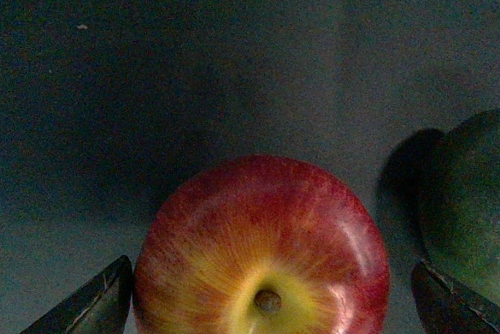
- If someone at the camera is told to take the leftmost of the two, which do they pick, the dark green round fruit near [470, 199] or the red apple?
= the red apple
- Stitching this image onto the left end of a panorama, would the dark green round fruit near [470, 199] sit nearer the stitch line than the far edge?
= yes
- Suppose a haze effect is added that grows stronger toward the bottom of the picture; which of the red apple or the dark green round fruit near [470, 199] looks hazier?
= the red apple
